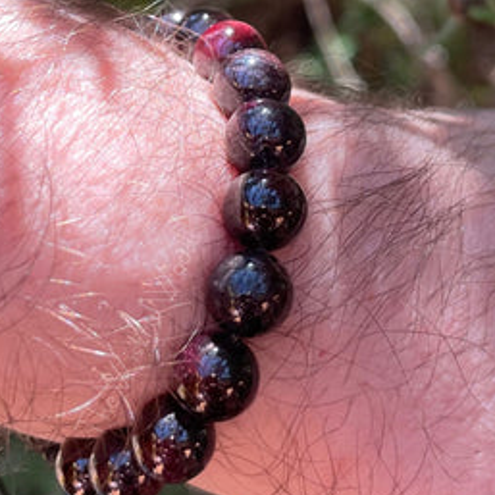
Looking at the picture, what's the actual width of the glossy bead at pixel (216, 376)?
0.4 inches
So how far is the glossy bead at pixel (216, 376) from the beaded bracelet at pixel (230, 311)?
0.3 inches
